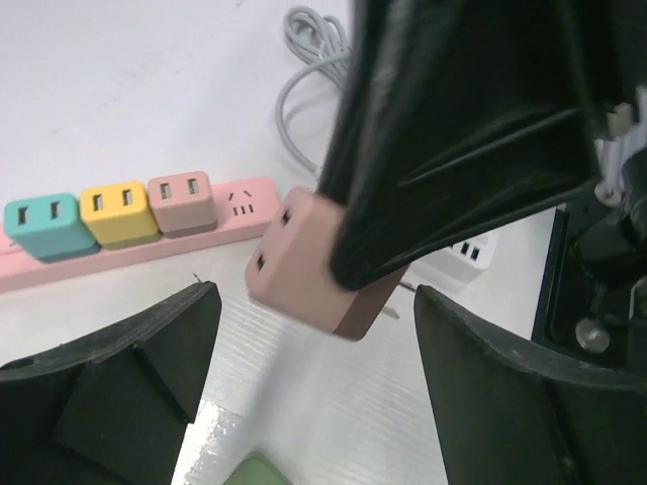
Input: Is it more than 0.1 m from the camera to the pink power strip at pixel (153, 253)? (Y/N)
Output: Y
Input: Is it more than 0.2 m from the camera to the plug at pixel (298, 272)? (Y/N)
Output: N
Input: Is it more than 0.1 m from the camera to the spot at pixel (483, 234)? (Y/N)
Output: Y
